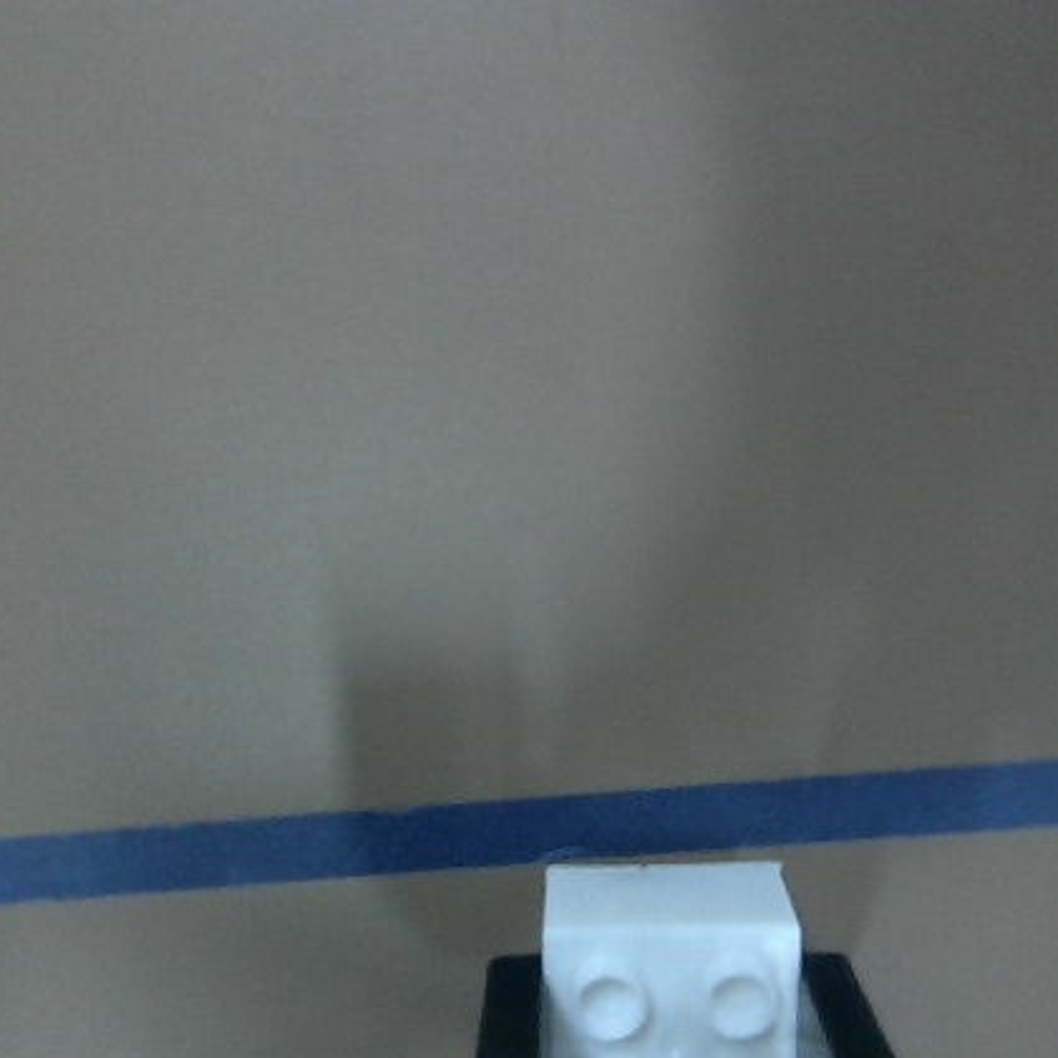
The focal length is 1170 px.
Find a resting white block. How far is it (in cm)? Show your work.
Location: (666, 958)
Opposite edges: (547, 1010), (794, 1010)
Size in pixels = 794 − 547 = 247 px
Physical size ≈ 3.0 cm
Depth = focal length × physical size ÷ size in pixels = 1170 × 3.0 ÷ 247 = 14.2 cm
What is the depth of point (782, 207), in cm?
15.2
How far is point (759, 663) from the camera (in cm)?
16.2
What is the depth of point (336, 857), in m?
0.168
